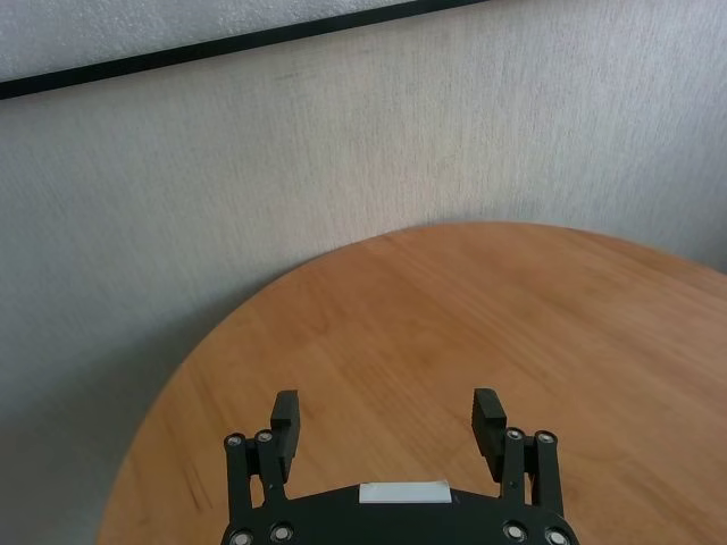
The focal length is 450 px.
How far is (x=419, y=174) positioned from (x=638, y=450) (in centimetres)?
34.7

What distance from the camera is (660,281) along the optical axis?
0.435 meters

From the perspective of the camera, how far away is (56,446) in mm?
576

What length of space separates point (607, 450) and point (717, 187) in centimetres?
65.0

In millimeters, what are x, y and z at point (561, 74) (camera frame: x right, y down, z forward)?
(233, -233, 507)

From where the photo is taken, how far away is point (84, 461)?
0.607m

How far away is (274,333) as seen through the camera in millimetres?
447

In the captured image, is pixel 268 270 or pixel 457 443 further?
pixel 268 270

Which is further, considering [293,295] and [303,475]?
[293,295]

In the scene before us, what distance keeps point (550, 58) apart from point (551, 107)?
59 mm

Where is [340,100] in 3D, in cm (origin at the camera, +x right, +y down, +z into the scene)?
(-1.8, -17.6, 44.3)

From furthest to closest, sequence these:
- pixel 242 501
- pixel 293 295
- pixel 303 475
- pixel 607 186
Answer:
pixel 607 186
pixel 293 295
pixel 303 475
pixel 242 501

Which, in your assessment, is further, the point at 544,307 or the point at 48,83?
the point at 544,307

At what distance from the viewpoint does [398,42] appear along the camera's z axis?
428mm

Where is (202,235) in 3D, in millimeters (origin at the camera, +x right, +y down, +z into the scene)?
(-167, -45, 478)

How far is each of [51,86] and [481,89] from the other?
0.401 metres

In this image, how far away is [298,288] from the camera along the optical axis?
497 millimetres

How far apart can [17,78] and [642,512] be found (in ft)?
1.738

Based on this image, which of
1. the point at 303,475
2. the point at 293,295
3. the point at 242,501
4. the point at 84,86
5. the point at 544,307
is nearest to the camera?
the point at 242,501

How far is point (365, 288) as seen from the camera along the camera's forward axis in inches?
19.01

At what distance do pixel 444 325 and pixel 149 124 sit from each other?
1.077 ft

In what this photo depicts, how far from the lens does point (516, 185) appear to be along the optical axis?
0.583 meters

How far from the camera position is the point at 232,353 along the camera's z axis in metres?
0.433
